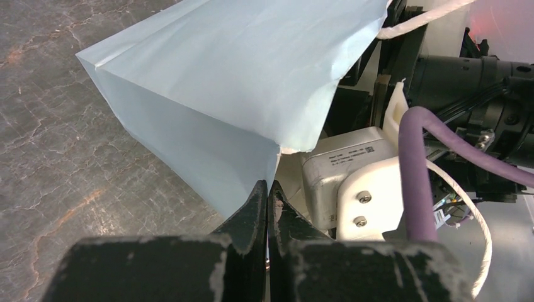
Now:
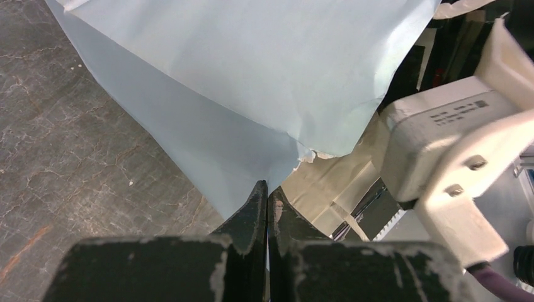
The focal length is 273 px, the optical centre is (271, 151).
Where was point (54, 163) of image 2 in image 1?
[116, 139]
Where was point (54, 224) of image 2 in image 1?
[106, 190]
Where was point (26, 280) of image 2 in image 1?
[75, 232]
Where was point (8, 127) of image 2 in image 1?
[90, 104]
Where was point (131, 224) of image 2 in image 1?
[166, 204]
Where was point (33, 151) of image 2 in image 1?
[103, 126]
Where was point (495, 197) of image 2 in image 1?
[512, 252]
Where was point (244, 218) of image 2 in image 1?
on the gripper
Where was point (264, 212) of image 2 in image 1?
on the gripper
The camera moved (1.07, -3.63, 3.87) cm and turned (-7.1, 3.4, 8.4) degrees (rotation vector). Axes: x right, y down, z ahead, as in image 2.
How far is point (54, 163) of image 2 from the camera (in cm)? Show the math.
In image 1: (116, 139)
Lens distortion: small
Without the rotation = (116, 139) rotated by (7.1, -3.4, -8.4) degrees = (90, 129)
Shift in x = 90 - 54 = 36 px
Pixels from centre = 90 - 271 = -181 px
Depth = (focal length * move right - pixels from centre * move ahead) / shift = (273 * 1.07 - (-181) * 3.87) / 36 = (292.11 - (-700.47)) / 36 = 992.58 / 36 = 27.6 cm
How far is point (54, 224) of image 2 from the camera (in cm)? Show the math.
In image 1: (106, 190)
Lens distortion: small
Without the rotation = (106, 190) rotated by (7.1, -3.4, -8.4) degrees = (91, 182)
Shift in y = 182 - 224 = -42 px
Pixels from centre = 182 - 151 = 31 px
Depth = (focal length * move down - pixels from centre * move ahead) / shift = (273 * (-3.63) - 31 * 3.87) / (-42) = (-990.99 - 119.97) / (-42) = -1110.96 / (-42) = 26.5 cm
